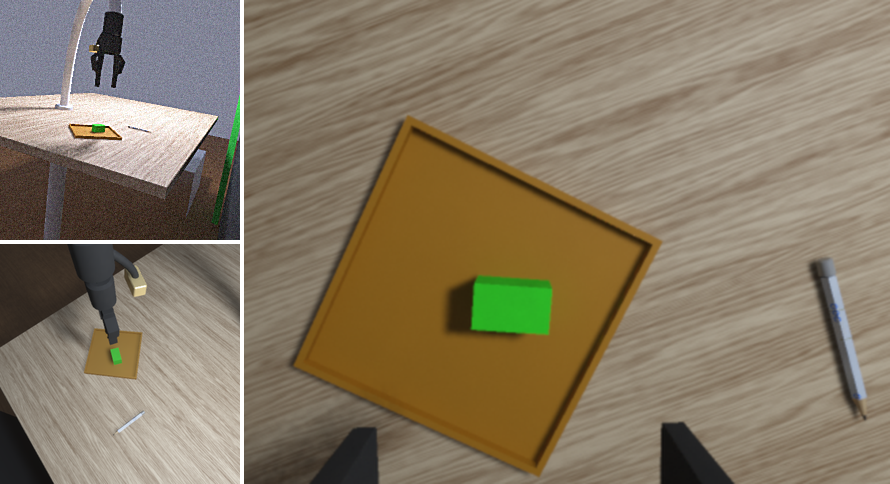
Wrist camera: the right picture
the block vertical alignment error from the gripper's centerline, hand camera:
Up 8 mm
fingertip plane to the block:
140 mm
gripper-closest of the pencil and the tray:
The tray
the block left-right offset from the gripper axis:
Left 3 mm
